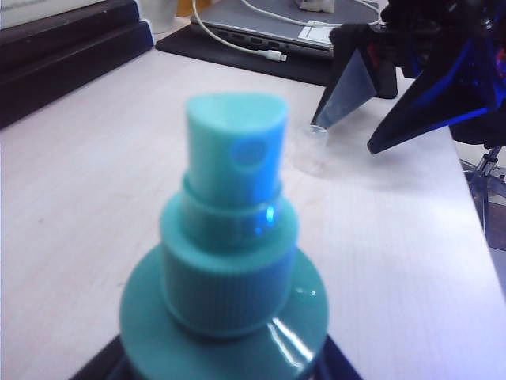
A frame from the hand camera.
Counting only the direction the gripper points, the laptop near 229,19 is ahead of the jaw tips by 15.5 inches.
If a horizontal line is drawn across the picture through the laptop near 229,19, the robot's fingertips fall below it.
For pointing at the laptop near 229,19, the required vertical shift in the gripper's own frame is up.
